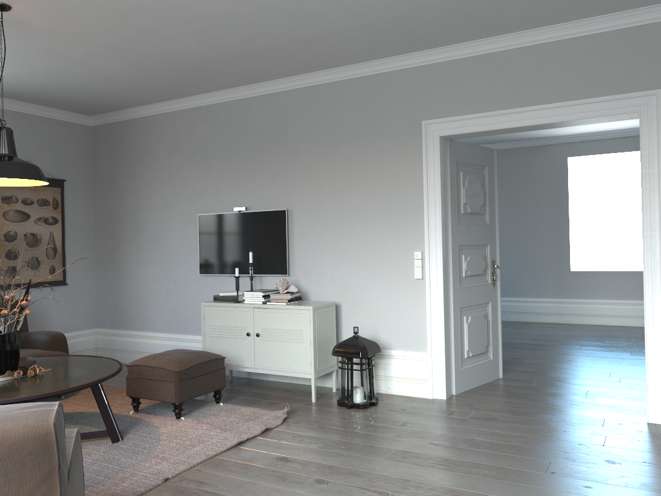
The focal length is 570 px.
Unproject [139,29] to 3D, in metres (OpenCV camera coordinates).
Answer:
(-1.30, -1.47, 3.91)

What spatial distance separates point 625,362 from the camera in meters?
5.66

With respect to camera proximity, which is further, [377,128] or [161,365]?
[377,128]

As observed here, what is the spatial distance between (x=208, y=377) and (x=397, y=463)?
1.68 m

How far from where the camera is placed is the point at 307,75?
16.5 feet

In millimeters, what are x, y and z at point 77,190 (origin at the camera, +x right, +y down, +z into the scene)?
(-2794, -598, 6330)

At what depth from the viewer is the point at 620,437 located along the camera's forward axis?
354 cm

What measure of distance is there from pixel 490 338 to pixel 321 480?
2549 mm

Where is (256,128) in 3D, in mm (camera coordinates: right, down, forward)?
(-695, -1084, 5379)

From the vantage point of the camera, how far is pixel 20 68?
4.68 m

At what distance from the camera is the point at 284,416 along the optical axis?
4042 mm

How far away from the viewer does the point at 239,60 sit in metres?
4.61

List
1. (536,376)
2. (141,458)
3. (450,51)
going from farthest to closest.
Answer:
1. (536,376)
2. (450,51)
3. (141,458)

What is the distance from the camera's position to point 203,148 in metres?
5.70

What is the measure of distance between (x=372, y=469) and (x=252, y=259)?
7.77 ft

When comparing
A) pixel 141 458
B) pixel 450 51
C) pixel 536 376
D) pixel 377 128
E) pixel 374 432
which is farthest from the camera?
pixel 536 376

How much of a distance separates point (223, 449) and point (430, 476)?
1257 mm

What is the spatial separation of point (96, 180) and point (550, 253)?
20.7 feet

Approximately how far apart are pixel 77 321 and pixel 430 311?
13.1 ft

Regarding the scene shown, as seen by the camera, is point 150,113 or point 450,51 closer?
point 450,51

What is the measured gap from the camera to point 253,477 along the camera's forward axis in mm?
3068

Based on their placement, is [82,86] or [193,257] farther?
[193,257]

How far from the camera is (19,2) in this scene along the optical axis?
3.44m
